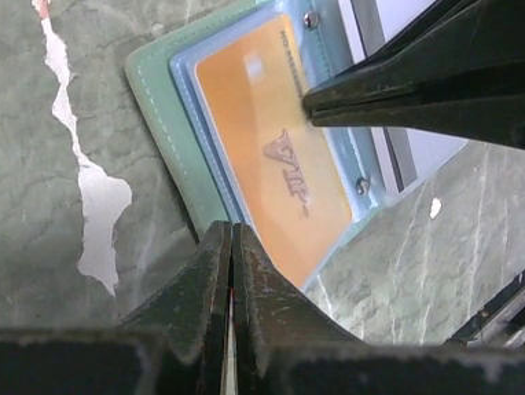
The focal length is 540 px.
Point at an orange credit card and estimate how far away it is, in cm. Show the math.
Location: (253, 81)
Opposite edges: (239, 39), (313, 270)
Apparent size = sqrt((313 - 239)^2 + (270 - 39)^2) = 243 px
Real size ≈ 8.6 cm
Depth = focal length * real size / apparent size = 540 * 8.6 / 243 = 19.1 cm
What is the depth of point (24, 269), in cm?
13.9
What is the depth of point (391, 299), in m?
0.25
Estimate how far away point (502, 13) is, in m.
0.12
